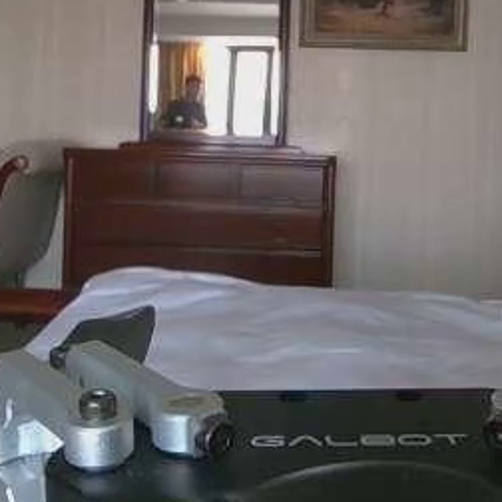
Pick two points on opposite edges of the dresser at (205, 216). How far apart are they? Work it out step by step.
Real span ≈ 109.0 cm
Edge pixels: (66, 216), (331, 216)
Span in the image = 331 − 66 = 265 px
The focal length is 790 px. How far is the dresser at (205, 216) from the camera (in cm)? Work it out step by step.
Distance = focal length × real span ÷ span in the image = 790 × 109.0 ÷ 265 = 324.9 cm
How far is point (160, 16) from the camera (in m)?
3.632
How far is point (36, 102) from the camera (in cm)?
368.8
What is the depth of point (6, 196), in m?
2.994
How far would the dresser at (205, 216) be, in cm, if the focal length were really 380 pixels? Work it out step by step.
Distance = focal length × real span ÷ span in the image = 380 × 109.0 ÷ 265 = 156.3 cm
